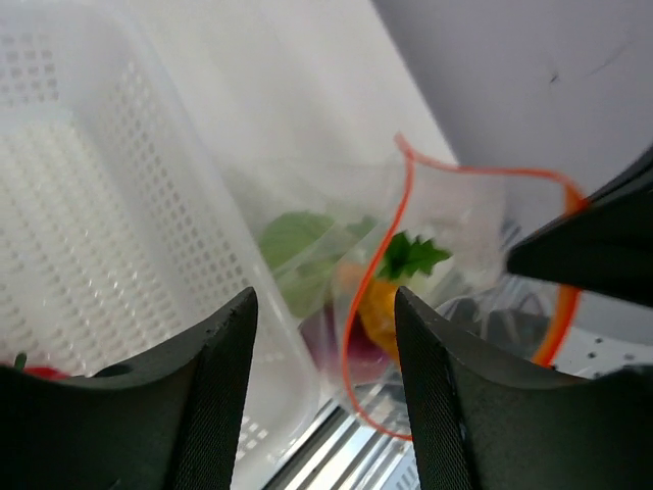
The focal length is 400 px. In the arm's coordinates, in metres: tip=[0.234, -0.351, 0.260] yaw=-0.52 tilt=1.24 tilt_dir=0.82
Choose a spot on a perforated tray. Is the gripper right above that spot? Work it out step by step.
Perforated tray: pixel (101, 204)
Spot straight below the gripper: (167, 326)
Offset right in the picture ≈ -0.064 m
Offset up in the picture ≈ 0.096 m
Picture right, in the arm's axes = (cos(yaw), sin(yaw)) = (cos(-0.52), sin(-0.52)) = (0.868, -0.497)
Picture up, in the arm's axes = (-sin(yaw), cos(yaw)) = (0.497, 0.868)
Move = offset right × picture right + offset up × picture up = -0.064 × (0.868, -0.497) + 0.096 × (0.497, 0.868) = (-0.008, 0.115) m
Target = tip + move = (0.234, -0.351) + (-0.008, 0.115) = (0.226, -0.236) m
Length of the move = √((-0.008)² + 0.115²) = 0.115 m
Lined up (within 0.02 m)? 0.115 ≥ 0.02, so no
